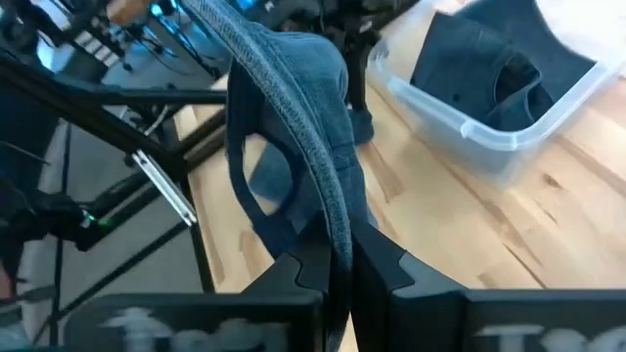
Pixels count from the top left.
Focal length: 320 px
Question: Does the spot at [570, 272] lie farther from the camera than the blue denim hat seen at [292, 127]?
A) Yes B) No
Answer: A

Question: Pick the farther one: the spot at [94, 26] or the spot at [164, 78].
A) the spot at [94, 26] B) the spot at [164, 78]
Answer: B

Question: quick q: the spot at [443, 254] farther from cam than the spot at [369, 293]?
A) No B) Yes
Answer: B

